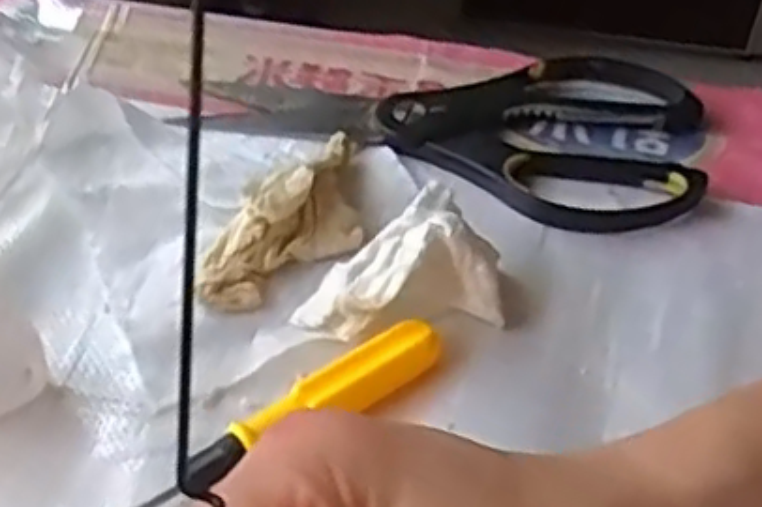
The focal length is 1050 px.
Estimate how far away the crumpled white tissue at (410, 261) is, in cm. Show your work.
Endpoints: (290, 317), (504, 317)
Actual size ~ 7.7 cm
Apparent size = 504 - 290 = 214 px
Depth = focal length * actual size / apparent size = 1050 * 7.7 / 214 = 37.8 cm
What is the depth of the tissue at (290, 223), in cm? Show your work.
Endpoints: (343, 134), (204, 303)
Actual size ~ 8.3 cm
Apparent size = sqrt((343 - 204)**2 + (303 - 134)**2) = 219 px
Depth = focal length * actual size / apparent size = 1050 * 8.3 / 219 = 39.8 cm
